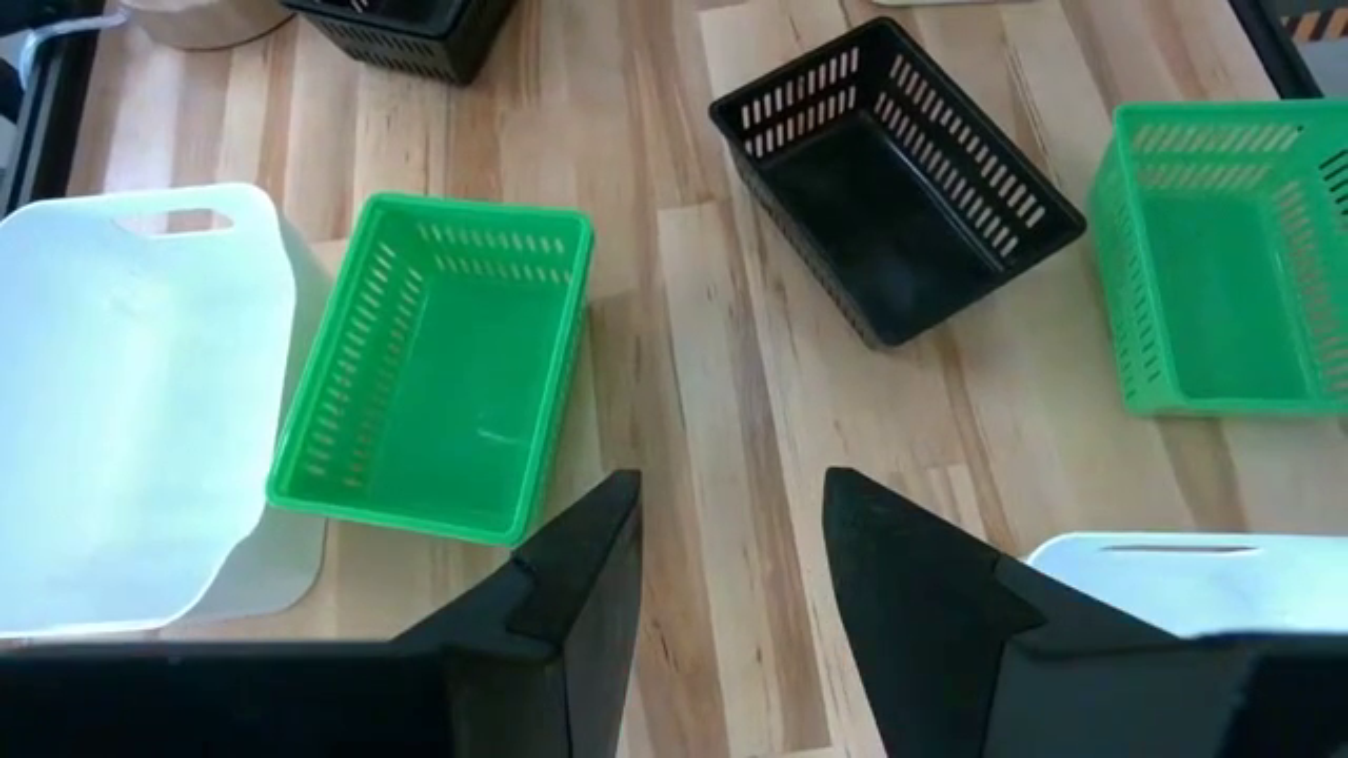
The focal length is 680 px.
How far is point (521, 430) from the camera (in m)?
0.35
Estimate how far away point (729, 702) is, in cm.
30.7
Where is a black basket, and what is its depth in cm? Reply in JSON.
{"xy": [919, 213], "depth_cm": 38.3}
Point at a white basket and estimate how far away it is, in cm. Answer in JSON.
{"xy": [156, 329], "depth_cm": 38.4}
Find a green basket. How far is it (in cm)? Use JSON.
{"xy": [424, 424], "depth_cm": 35.8}
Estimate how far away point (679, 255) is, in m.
0.39
